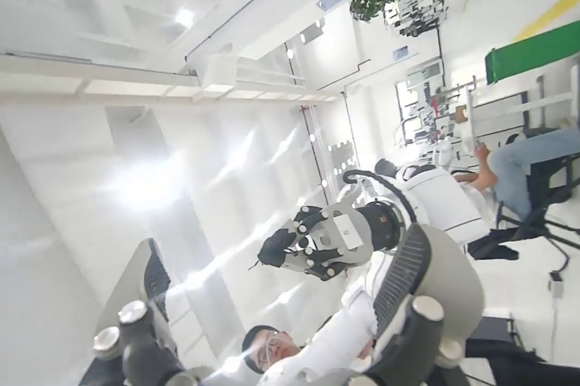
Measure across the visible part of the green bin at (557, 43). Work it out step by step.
Physical size ≈ 22.3 cm
Edge pixels: (529, 37), (540, 67)
Size in the image = √((540 − 529)² + (67 − 37)²) = 32 px
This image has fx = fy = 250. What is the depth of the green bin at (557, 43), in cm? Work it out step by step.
Depth = focal length × physical size / size in the image = 250 × 22.3 / 32 = 174.2 cm
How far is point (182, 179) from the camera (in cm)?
817.3
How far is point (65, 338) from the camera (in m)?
5.86
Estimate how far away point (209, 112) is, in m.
9.02
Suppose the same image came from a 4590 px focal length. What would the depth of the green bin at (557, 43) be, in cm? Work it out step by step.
Depth = focal length × physical size / size in the image = 4590 × 22.3 / 32 = 3198.7 cm
